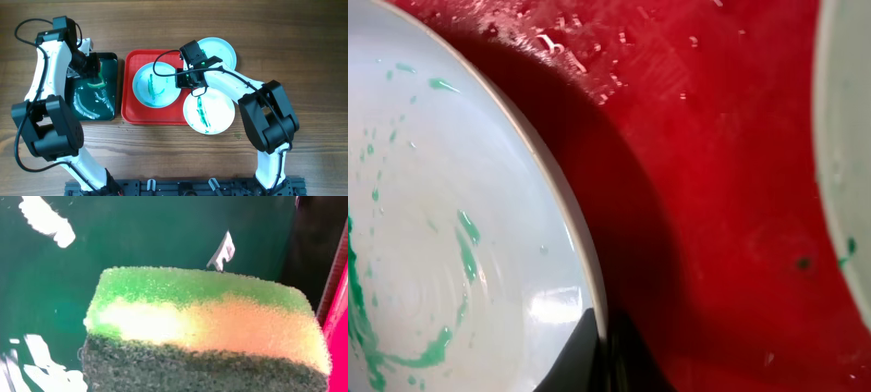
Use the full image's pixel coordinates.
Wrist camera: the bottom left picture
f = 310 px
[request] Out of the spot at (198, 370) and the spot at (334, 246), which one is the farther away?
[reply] The spot at (334, 246)
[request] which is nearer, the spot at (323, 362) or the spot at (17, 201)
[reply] The spot at (323, 362)
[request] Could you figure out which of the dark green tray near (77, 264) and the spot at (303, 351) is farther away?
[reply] The dark green tray near (77, 264)
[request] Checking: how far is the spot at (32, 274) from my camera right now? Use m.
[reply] 0.166m
